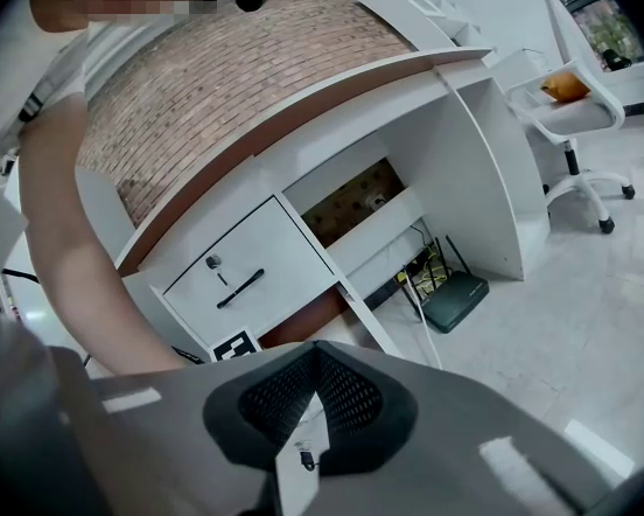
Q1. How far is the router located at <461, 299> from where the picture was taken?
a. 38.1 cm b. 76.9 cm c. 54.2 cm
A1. c

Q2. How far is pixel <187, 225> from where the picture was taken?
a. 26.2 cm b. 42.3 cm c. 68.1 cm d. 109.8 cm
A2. a

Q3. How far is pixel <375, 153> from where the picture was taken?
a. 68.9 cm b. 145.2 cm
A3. a

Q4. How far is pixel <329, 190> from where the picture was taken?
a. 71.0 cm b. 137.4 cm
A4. a

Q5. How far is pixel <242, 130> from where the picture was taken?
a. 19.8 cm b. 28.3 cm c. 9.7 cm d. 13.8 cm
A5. a

